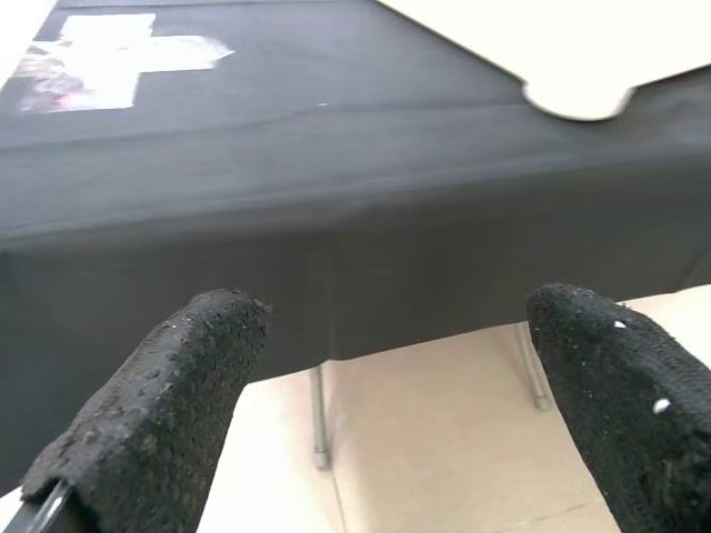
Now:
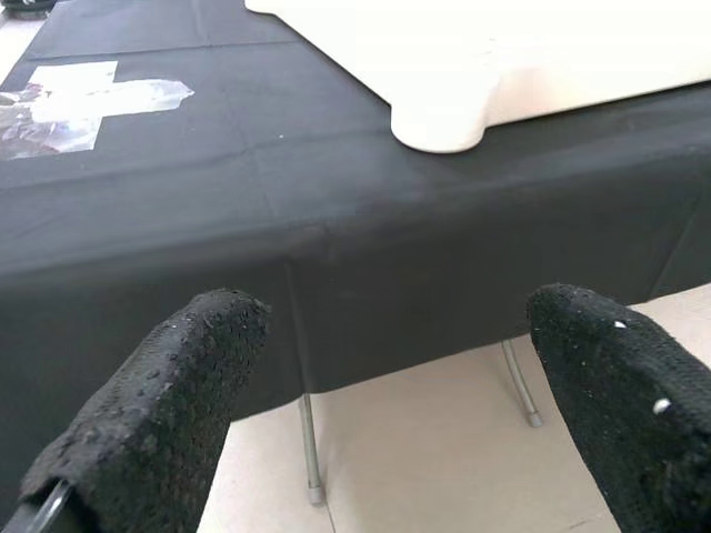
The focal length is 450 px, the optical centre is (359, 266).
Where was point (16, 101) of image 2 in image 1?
[49, 52]
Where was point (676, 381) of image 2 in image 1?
on the gripper
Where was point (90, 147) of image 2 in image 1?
[127, 104]
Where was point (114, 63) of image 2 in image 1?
[152, 16]
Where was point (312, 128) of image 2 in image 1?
[356, 97]
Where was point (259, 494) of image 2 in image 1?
[267, 454]
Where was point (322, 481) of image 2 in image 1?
[328, 446]
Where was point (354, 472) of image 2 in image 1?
[360, 440]
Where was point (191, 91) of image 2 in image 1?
[232, 50]
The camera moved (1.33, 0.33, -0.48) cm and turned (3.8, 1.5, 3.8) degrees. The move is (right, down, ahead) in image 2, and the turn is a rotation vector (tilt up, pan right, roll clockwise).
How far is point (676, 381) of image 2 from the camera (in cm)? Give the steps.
Same point in image 1: it moves with the camera, so can't triangulate
Estimated depth ≈ 6.1 cm
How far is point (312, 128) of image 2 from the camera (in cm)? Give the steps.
Same point in image 1: (356, 97)
Lens distortion: small
Without the rotation = (356, 97) rotated by (-3.8, -1.5, -3.8) degrees = (334, 131)
Disparity in x = 334 − 312 = 22 px
Pixels from centre = 334 − 359 = -25 px
Depth = (focal length × move right − pixels from centre × move ahead) ÷ disparity = (450 × 1.33 − (-25) × (-0.48)) ÷ 22 = (598.5 − 12) ÷ 22 = 586.5 ÷ 22 = 26.7 cm
